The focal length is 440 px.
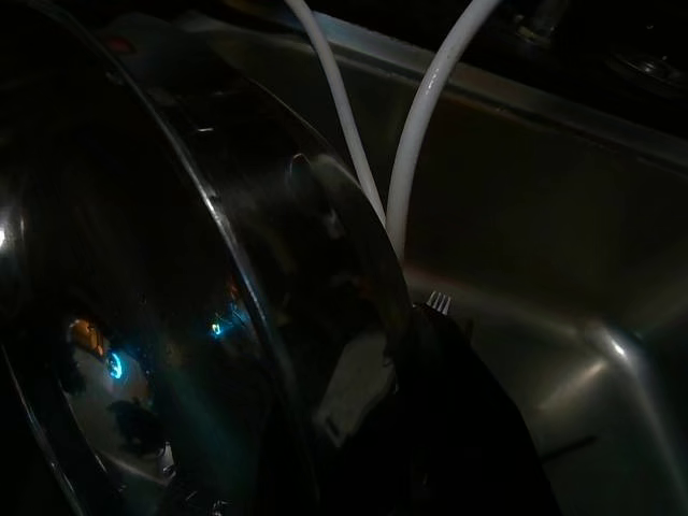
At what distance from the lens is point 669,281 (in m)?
0.383

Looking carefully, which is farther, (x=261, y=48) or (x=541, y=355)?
(x=541, y=355)

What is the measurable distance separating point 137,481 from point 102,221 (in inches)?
4.03

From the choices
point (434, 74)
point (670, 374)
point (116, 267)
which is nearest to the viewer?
point (116, 267)

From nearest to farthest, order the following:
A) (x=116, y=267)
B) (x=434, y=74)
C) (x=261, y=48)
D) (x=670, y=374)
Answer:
1. (x=116, y=267)
2. (x=434, y=74)
3. (x=261, y=48)
4. (x=670, y=374)

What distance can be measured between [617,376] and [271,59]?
433 mm

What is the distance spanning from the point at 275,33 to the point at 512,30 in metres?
0.197

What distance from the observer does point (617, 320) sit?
16.78 inches

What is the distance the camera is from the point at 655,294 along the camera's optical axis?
39.3 centimetres

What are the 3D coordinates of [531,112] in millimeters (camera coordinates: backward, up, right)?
(-340, 109, 152)

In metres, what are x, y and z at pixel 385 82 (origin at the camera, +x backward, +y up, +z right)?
(-0.333, 0.129, 0.035)

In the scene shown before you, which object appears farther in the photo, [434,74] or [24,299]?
[434,74]

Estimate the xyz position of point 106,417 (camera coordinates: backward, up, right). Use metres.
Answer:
(-0.173, -0.068, -0.094)

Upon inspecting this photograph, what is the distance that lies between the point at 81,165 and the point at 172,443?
10.6cm

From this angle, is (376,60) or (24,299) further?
(376,60)

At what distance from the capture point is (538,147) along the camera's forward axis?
347mm

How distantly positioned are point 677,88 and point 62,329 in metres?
0.471

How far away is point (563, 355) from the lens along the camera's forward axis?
43.4 cm

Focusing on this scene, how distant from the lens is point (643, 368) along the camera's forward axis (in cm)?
41.2

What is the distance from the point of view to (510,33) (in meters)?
0.356

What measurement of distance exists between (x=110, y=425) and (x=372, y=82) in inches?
11.12

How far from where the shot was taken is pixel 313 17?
0.312m

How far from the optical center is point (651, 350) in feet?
1.340
